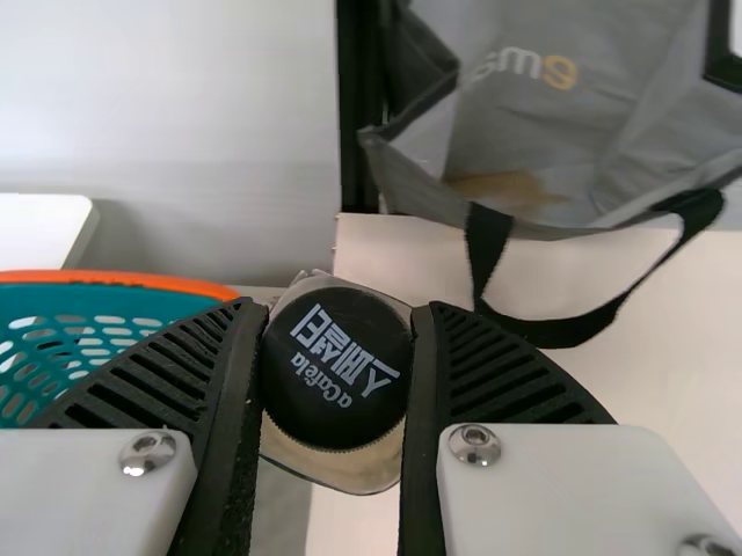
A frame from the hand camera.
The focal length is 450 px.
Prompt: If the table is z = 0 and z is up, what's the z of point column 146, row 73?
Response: ~4.0 centimetres

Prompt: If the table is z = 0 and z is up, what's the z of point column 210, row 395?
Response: ~26.9 centimetres

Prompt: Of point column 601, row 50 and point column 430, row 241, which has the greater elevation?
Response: Point column 601, row 50

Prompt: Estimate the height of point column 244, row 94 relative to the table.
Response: ~1.7 centimetres

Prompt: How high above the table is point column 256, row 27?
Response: ~10.1 centimetres

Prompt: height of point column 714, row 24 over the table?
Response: ~22.8 centimetres

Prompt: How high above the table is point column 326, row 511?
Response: ~0.0 centimetres

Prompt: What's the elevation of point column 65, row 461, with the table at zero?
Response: ~28.4 centimetres

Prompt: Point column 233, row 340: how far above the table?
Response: ~25.9 centimetres

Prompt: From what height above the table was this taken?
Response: ~35.3 centimetres

